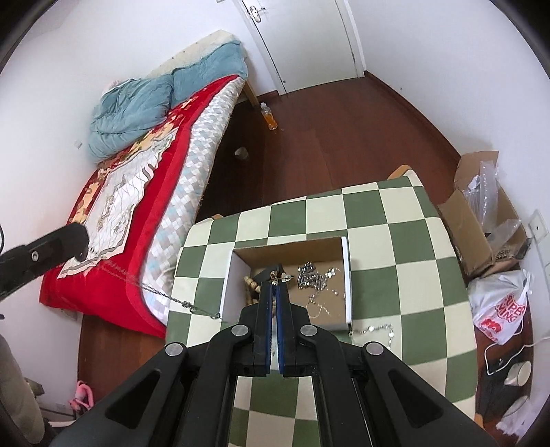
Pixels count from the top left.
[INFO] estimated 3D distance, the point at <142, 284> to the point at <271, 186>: 85.9 centimetres
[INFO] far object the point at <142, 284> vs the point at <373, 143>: the point at <373, 143>
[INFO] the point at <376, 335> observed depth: 25.5 centimetres
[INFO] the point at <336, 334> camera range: 27.8 centimetres
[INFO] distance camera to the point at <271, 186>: 114.4 centimetres
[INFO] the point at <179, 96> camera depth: 144.4 centimetres
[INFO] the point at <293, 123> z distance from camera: 144.2 centimetres
